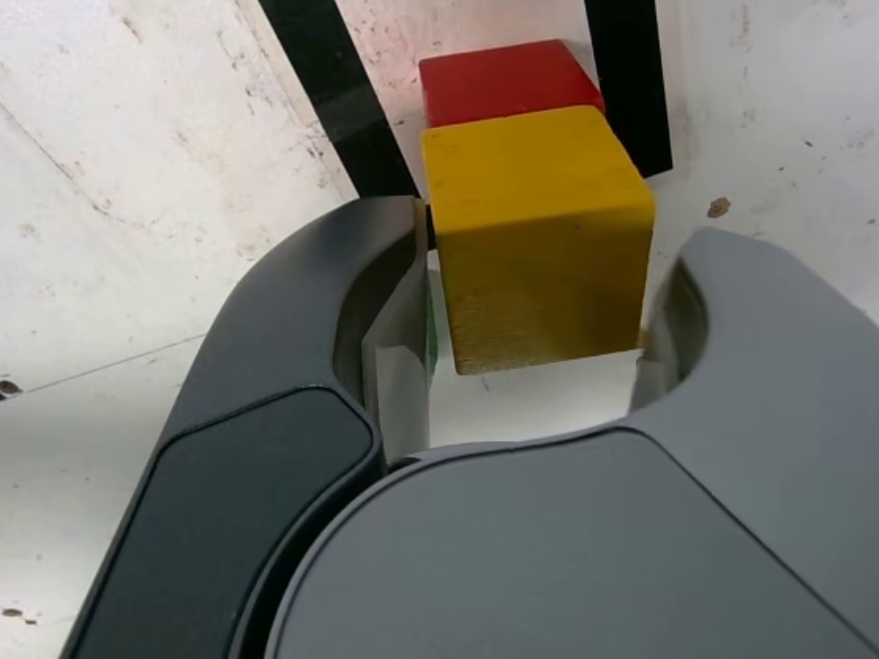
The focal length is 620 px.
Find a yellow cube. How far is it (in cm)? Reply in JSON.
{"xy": [540, 197], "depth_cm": 10.6}
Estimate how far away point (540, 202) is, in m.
0.105
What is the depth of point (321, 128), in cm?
18.0
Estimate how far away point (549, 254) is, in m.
0.107
